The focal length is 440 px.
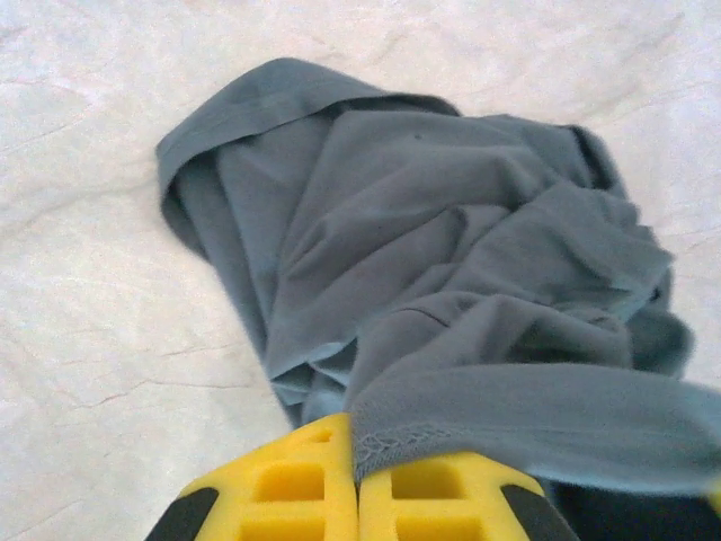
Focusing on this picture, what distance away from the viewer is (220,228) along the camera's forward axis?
0.886 ft

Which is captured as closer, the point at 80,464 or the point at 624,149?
the point at 80,464

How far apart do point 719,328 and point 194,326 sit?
0.41m

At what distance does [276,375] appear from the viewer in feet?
0.79

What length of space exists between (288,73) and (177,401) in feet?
0.73

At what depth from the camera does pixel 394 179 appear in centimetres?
25.6

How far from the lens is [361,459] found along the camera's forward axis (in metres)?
0.07

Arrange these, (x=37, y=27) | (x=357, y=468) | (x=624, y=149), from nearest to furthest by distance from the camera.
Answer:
(x=357, y=468) → (x=37, y=27) → (x=624, y=149)

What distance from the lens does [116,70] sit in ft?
0.92

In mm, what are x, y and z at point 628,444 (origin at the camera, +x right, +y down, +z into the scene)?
(54, 34, 86)

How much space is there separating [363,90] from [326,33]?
6.3 cm

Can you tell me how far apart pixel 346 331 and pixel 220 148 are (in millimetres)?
140

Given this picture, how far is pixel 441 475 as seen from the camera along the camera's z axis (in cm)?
7.1

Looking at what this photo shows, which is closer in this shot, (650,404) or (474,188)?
(650,404)

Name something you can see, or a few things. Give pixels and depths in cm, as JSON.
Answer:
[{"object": "pale table", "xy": [90, 338], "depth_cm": 25.4}, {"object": "inside-out t-shirt", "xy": [451, 237], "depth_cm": 25.8}]

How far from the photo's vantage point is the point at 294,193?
0.931ft

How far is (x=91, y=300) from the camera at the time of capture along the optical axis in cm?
25.8

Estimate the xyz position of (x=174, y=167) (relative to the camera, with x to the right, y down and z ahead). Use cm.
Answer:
(-10.5, -6.1, 25.7)
